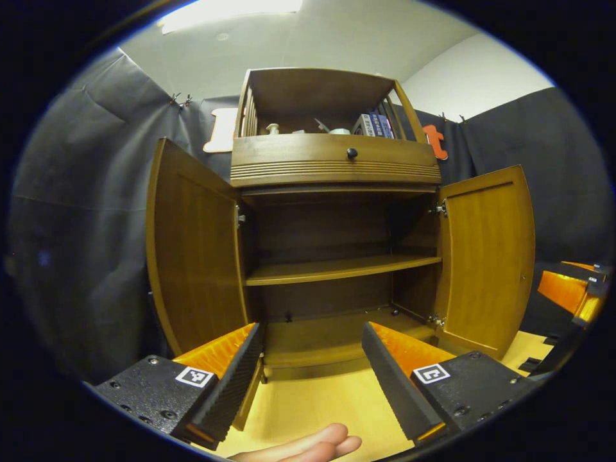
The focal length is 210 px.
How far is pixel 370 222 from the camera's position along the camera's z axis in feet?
2.570

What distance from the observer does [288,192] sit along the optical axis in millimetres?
446

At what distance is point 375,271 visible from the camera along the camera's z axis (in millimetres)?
442

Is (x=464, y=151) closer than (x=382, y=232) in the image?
No

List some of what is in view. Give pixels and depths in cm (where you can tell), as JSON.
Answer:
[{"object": "open shoe cabinet", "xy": [335, 166], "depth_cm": 44.3}, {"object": "worktop", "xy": [316, 404]}]

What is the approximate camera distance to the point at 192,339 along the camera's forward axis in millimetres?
168

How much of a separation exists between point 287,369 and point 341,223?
2.026 ft

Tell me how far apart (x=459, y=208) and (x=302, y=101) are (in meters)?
0.728

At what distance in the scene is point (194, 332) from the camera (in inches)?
6.93

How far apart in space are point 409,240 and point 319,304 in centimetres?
44.9

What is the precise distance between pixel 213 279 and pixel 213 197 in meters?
0.143

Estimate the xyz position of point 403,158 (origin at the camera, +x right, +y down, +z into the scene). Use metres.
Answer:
(0.250, -0.217, 0.463)

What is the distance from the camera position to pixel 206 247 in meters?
0.257

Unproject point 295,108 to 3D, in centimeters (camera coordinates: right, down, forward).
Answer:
(-5.4, -59.8, 73.9)

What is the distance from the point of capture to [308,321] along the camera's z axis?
746 millimetres

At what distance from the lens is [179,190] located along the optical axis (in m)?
0.187

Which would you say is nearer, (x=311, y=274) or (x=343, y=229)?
(x=311, y=274)
